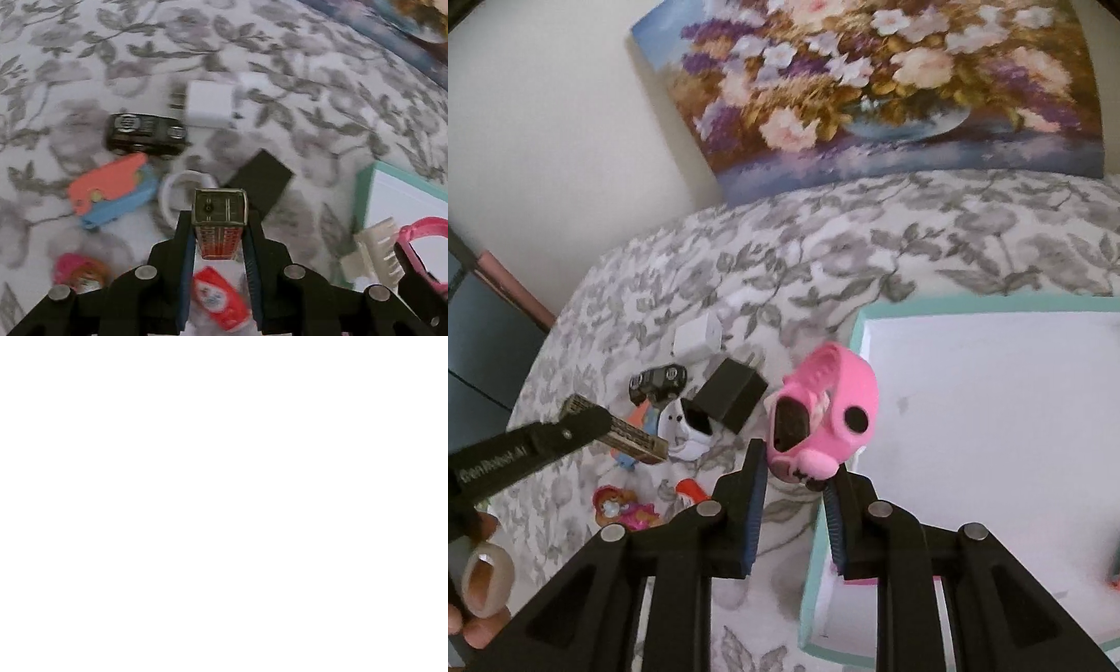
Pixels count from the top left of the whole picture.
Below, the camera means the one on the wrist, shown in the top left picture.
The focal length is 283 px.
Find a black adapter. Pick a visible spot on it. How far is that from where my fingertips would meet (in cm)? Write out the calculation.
Where the fingertips would meet: at (214, 219), depth ≈ 13.1 cm
Black adapter: at (263, 181), depth ≈ 22.2 cm
Ahead = object depth - fingertip depth = 22.2 - 13.1 = 9.1 cm
Right of the fingertips ≈ 3.9 cm
Down from the fingertips ≈ -0.7 cm
Straight-line distance = √(ahead² + right² + down²) = √(9.1² + 3.9² + (-0.7)²) = 9.9 cm
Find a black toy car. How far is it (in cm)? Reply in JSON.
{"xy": [146, 132], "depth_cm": 22.6}
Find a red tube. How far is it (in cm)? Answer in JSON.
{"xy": [219, 297], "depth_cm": 18.2}
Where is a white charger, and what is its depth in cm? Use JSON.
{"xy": [210, 105], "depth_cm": 24.9}
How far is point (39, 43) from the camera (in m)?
0.28
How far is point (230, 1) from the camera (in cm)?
36.8
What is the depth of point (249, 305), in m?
0.20
